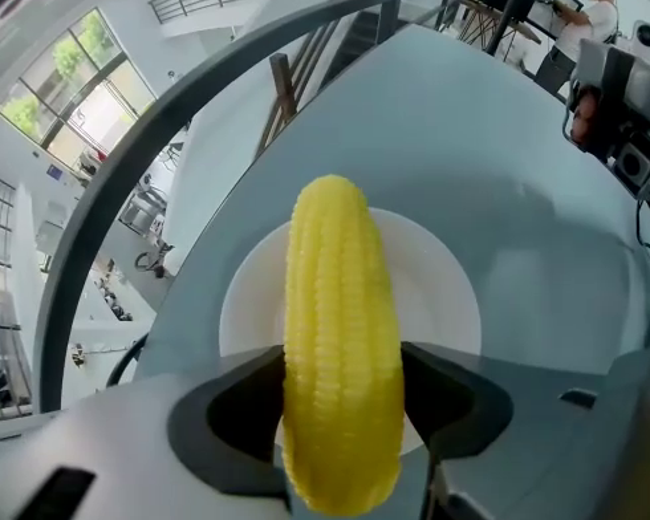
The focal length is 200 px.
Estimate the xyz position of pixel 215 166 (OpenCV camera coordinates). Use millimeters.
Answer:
(-976, -811, 1570)

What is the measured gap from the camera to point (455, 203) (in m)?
0.13

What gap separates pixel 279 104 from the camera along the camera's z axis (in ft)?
6.59

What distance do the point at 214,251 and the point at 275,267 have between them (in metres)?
0.05

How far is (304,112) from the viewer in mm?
164

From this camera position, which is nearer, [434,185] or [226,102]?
[434,185]

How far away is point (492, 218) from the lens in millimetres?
128

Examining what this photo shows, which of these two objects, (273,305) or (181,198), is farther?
(181,198)

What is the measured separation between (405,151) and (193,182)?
179.7 centimetres

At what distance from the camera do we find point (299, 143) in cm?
15.3

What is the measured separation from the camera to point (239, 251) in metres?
0.13

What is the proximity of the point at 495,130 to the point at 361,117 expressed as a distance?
5.99 inches

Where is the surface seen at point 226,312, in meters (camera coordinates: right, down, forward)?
(-0.063, 0.034, 0.121)

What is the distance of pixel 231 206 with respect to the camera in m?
0.14

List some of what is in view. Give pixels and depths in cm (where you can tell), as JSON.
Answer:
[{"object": "white plate", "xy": [446, 297], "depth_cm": 11.8}, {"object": "yellow corn cob", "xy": [341, 348]}]

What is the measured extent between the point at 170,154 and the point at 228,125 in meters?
3.39

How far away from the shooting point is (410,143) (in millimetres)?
148

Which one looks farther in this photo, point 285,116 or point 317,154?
point 285,116
